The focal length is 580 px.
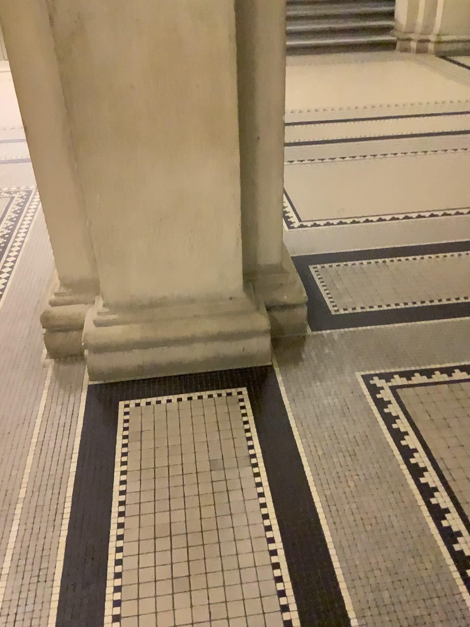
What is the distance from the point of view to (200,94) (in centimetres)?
185

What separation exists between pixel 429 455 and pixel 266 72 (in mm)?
1395

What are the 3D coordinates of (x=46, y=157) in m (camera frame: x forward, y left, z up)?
(2.07, 0.66, 0.55)

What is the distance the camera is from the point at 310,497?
1.75m

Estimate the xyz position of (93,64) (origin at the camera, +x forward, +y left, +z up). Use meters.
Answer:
(1.77, 0.43, 0.75)

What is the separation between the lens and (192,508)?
1.74m

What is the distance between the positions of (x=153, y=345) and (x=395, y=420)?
932 millimetres

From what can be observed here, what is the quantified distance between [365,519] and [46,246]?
2464 millimetres

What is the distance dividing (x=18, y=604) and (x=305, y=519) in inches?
31.3

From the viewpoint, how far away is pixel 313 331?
8.24 feet

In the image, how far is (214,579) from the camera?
154 cm

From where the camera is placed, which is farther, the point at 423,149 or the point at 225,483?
the point at 423,149

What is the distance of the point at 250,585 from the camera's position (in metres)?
1.52

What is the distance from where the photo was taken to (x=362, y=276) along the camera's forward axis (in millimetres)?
2933

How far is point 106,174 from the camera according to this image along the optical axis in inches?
76.8

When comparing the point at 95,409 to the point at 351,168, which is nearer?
the point at 95,409

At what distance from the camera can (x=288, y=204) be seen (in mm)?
3694

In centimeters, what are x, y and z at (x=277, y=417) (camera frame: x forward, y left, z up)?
(207, -15, -37)

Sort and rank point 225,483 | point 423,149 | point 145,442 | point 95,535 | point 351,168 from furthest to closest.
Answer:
point 423,149 > point 351,168 > point 145,442 > point 225,483 > point 95,535

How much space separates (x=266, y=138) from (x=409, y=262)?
4.15 ft

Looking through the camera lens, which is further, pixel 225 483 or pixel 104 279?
pixel 104 279

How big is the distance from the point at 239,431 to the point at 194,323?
46 centimetres

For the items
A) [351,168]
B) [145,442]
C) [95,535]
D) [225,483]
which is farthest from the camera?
[351,168]
